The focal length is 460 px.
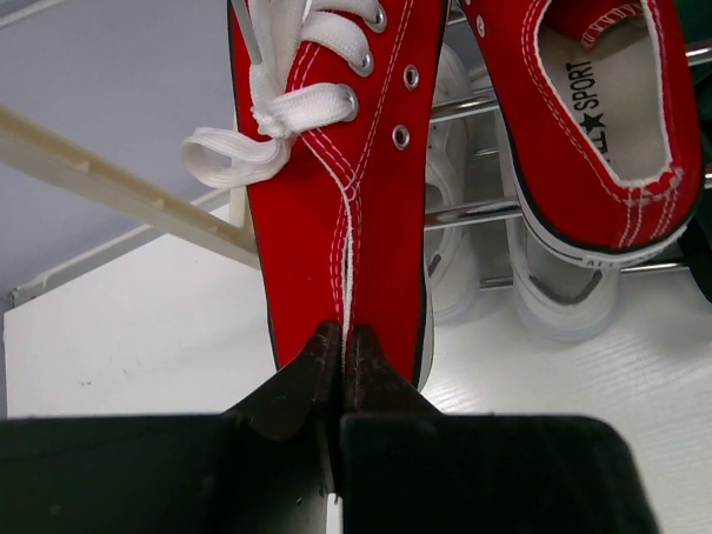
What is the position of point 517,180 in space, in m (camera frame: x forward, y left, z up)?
(0.182, -0.064, 0.034)

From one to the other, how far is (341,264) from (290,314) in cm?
2.8

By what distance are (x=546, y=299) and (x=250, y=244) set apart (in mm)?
173

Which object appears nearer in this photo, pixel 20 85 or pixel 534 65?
pixel 534 65

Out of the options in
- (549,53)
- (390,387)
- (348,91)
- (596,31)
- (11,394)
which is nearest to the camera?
(390,387)

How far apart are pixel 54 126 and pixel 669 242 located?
438 millimetres

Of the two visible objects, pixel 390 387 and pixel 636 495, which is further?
pixel 390 387

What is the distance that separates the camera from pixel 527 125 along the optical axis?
0.541ft

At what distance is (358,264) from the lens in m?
0.138

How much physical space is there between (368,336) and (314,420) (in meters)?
0.053

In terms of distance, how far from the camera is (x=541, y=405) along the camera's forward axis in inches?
13.77

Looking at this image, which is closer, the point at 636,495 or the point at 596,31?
the point at 636,495

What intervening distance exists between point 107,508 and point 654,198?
132mm

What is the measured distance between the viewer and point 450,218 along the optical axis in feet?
0.704

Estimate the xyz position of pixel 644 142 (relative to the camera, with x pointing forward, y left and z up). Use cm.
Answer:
(17.0, -10.8, 4.7)

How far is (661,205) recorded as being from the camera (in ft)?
0.403

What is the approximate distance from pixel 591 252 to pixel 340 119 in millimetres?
100

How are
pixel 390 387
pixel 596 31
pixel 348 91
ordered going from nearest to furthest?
1. pixel 390 387
2. pixel 348 91
3. pixel 596 31

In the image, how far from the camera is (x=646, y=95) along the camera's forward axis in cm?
17.4

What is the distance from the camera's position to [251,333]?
0.457 metres

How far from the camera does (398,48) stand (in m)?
0.152

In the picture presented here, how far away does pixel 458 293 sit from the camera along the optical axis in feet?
1.076

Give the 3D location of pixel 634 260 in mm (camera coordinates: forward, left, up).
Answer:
(165, -102, 2)
